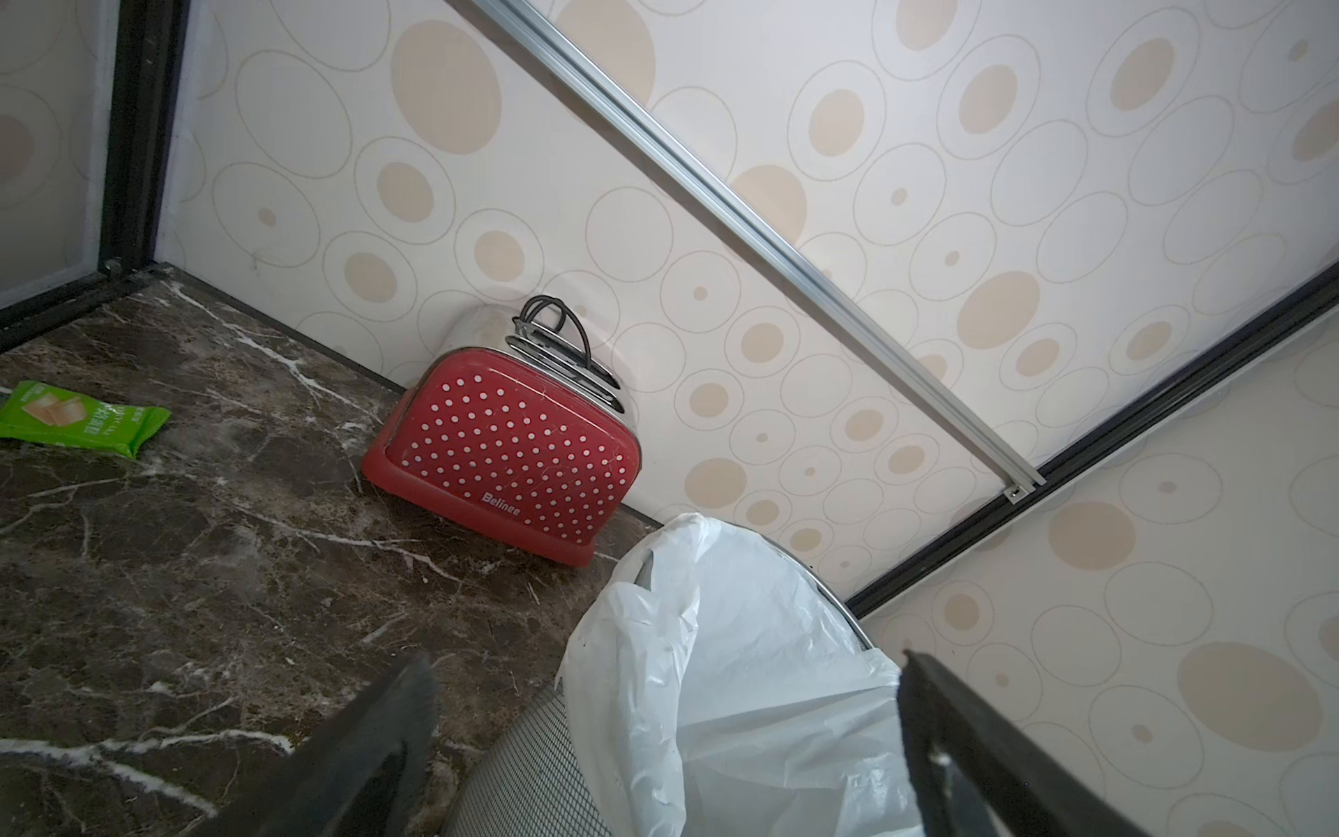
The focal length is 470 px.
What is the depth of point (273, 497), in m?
0.43
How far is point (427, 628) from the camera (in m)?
0.44
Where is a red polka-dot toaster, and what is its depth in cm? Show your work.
Position in the image: (504, 446)
Edges: (427, 370), (632, 482)
Size in pixels = √((632 − 427)² + (482 − 370)²) = 234 px
Physical size ≈ 23.9 cm
Depth = focal length × physical size ÷ size in pixels = 470 × 23.9 ÷ 234 = 48.0 cm
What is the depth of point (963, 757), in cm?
7.2
